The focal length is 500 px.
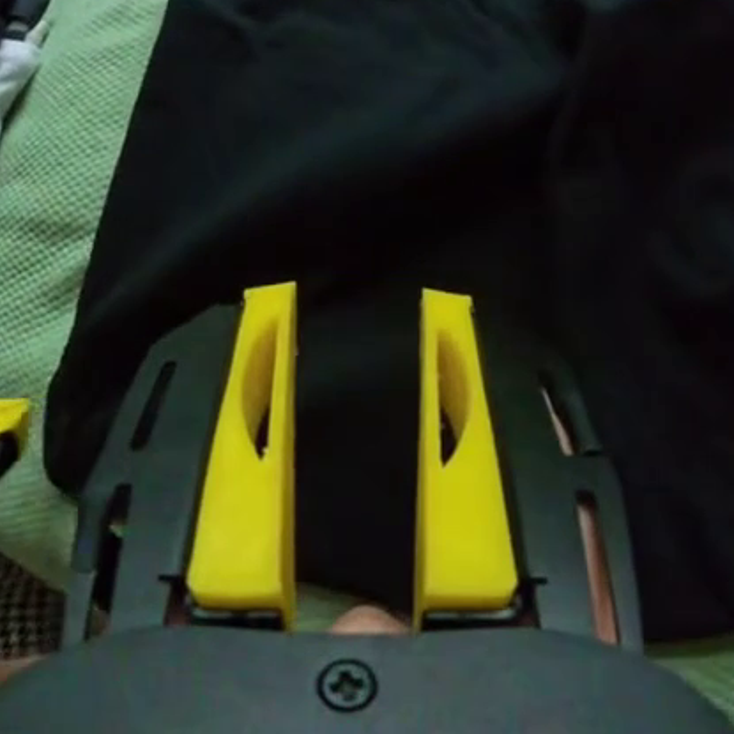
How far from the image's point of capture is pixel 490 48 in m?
0.23

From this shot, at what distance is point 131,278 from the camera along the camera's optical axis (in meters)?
0.26

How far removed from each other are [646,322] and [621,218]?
49 millimetres

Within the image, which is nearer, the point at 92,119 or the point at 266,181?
the point at 266,181

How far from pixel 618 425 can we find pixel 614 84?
0.16m

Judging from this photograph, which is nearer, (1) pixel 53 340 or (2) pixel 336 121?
(2) pixel 336 121

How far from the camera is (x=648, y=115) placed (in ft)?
0.64

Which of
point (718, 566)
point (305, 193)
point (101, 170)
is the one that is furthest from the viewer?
point (101, 170)

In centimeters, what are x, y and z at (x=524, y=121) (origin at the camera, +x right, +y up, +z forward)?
(7.5, 11.4, 20.9)

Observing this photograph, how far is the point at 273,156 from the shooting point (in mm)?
245

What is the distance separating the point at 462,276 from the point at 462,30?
0.15 meters

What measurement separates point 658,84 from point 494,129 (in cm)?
8.7

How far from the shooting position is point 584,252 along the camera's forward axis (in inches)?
8.12

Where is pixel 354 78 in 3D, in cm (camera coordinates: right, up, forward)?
(-0.6, 15.7, 24.3)

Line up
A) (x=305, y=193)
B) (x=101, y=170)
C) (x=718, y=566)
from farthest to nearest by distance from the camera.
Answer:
(x=101, y=170)
(x=305, y=193)
(x=718, y=566)

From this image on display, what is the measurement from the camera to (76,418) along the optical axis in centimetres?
26.3

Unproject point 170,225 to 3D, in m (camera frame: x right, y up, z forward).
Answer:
(-0.109, 0.077, 0.255)

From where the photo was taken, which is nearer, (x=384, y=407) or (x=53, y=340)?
(x=384, y=407)

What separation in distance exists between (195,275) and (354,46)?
160 millimetres

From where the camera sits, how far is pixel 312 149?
0.784 ft

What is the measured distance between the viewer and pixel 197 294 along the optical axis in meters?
0.25

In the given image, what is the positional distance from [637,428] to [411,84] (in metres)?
0.20

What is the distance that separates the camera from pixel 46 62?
324 mm
